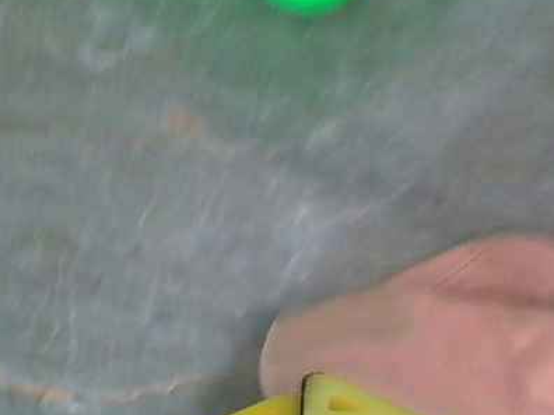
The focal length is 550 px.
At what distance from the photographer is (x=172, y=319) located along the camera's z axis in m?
0.27

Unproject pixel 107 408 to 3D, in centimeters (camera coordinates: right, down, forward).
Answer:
(-8.0, 9.5, 26.0)

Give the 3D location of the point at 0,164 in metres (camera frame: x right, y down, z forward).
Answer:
(-0.140, -0.022, 0.283)

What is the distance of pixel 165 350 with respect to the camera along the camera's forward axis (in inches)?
10.49

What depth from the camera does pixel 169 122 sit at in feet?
0.96

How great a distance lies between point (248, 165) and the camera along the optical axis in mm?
288

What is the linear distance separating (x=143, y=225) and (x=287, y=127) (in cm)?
9.0

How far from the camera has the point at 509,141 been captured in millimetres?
297

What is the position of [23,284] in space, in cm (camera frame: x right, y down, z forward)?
(-12.3, 3.7, 27.1)

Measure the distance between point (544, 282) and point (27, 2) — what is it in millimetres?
314

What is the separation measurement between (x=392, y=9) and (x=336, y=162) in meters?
0.10

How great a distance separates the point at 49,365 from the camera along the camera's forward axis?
0.26 metres

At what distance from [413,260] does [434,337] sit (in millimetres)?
40

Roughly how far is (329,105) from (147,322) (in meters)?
0.15

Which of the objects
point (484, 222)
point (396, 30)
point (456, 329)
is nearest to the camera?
point (456, 329)

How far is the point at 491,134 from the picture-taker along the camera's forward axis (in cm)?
29.7

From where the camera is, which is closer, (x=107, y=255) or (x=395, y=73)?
(x=107, y=255)

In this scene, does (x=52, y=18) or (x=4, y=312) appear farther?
(x=52, y=18)

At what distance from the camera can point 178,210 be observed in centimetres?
28.1

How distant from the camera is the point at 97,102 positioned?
29.2 centimetres

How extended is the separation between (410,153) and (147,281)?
0.498ft

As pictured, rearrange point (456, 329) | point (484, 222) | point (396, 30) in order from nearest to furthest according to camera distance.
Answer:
point (456, 329) < point (484, 222) < point (396, 30)

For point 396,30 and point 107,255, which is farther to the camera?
point 396,30
